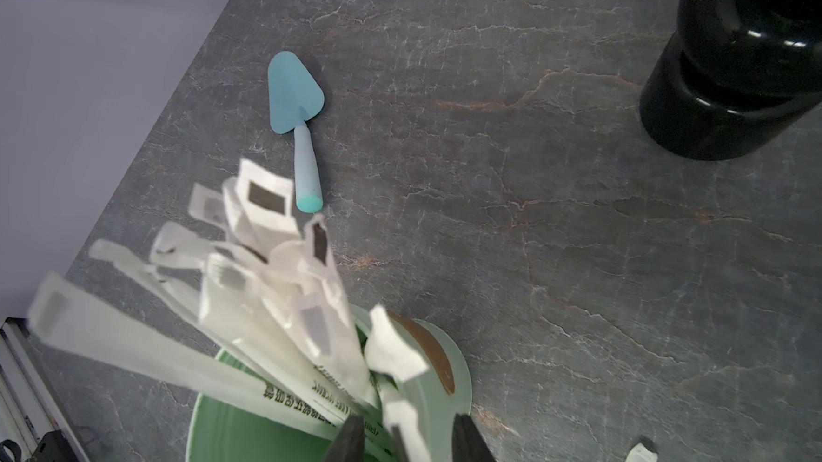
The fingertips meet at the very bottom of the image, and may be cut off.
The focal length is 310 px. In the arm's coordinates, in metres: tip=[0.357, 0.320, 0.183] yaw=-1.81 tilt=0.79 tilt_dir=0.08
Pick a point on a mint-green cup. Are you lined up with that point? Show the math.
Mint-green cup: pixel (252, 460)
Where the gripper would land if it went straight down: (468, 387)
Gap right in the picture ≈ -0.094 m
Gap up in the picture ≈ -0.026 m
Picture right, in the arm's axes = (cos(yaw), sin(yaw)) = (cos(-1.81), sin(-1.81)) = (-0.237, -0.972)
Picture up, in the arm's axes = (-sin(yaw), cos(yaw)) = (0.972, -0.237)
Move = gap right * picture right + gap up * picture up = -0.094 * (-0.237, -0.972) + (-0.026) * (0.972, -0.237) = (-0.003, 0.098) m
New position = tip + move = (0.357, 0.320) + (-0.003, 0.098) = (0.354, 0.418) m
Length of the move = sqrt((-0.003)^2 + 0.098^2) = 0.098 m
Lined up (within 0.02 m)? 0.098 >= 0.02, so no
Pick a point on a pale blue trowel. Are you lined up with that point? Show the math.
Pale blue trowel: pixel (295, 92)
Where the gripper would land if it went straight down: (468, 387)
Gap right in the picture ≈ -0.183 m
Gap up in the picture ≈ 0.295 m
Picture right, in the arm's axes = (cos(yaw), sin(yaw)) = (cos(-1.81), sin(-1.81)) = (-0.237, -0.972)
Picture up, in the arm's axes = (-sin(yaw), cos(yaw)) = (0.972, -0.237)
Move = gap right * picture right + gap up * picture up = -0.183 * (-0.237, -0.972) + 0.295 * (0.972, -0.237) = (0.330, 0.108) m
New position = tip + move = (0.357, 0.320) + (0.330, 0.108) = (0.687, 0.428) m
Length of the move = sqrt(0.330^2 + 0.108^2) = 0.347 m
Lined up (within 0.02 m)? 0.347 >= 0.02, so no
